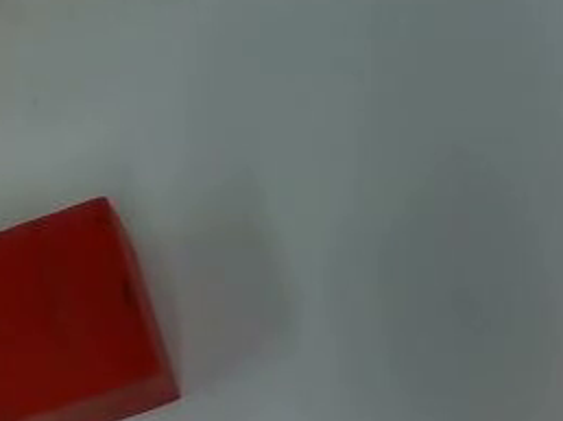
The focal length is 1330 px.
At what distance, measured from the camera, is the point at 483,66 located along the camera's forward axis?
0.406 metres

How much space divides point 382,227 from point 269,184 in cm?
3.6

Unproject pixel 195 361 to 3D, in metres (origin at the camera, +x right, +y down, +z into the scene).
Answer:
(-0.025, 0.044, 0.385)

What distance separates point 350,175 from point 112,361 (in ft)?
0.336

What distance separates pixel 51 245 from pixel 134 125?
0.072 m

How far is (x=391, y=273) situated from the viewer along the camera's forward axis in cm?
39.0

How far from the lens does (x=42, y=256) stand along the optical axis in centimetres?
34.3

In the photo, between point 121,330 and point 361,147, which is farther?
point 361,147

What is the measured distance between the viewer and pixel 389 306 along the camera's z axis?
38.7cm

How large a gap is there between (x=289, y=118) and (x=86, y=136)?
0.062 meters

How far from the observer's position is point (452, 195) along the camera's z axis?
39.5cm

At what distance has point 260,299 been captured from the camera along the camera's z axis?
1.276 ft

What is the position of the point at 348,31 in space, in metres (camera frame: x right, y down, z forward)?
(0.020, -0.055, 0.411)

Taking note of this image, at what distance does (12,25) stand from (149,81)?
4.8cm

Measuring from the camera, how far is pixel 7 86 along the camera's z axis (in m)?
0.411

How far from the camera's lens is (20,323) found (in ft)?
1.108

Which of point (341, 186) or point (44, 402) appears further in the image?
point (341, 186)

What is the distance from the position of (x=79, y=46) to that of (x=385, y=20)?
0.095 m

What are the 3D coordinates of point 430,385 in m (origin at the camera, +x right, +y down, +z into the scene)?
(0.043, 0.050, 0.380)

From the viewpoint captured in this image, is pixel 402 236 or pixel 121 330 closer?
pixel 121 330

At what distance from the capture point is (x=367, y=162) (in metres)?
0.399
